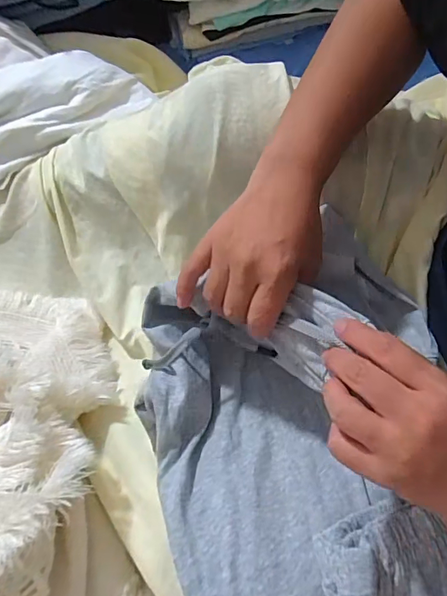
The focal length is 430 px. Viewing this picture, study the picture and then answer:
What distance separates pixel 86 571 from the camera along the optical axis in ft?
1.222

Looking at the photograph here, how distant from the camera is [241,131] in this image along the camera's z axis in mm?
373

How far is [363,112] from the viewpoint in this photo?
0.316m

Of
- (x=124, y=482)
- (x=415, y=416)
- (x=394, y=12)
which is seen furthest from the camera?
(x=124, y=482)

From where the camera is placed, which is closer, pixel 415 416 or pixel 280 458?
pixel 415 416

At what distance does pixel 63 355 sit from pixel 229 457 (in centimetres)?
18.2

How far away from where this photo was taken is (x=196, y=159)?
39.4cm

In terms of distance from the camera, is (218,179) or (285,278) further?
(218,179)

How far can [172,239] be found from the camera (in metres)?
0.443

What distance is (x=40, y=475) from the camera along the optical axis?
35.4 cm

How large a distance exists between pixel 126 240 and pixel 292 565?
0.326 meters

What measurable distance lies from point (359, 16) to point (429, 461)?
0.310 m

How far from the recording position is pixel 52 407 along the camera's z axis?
385 mm

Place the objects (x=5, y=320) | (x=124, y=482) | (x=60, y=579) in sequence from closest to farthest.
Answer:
1. (x=60, y=579)
2. (x=124, y=482)
3. (x=5, y=320)

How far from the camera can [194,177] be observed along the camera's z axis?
1.324 ft

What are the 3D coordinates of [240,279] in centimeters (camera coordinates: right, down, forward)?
(1.5, -1.6, 30.3)

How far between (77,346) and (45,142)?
226mm

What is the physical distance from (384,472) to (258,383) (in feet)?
0.577

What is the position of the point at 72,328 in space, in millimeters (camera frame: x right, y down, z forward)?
(-141, 23, 453)

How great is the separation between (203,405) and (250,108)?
26.1 centimetres

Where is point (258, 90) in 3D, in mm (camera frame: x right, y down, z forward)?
(32, -188, 364)

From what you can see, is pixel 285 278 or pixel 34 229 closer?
pixel 285 278

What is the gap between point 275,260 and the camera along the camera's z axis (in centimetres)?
29.3
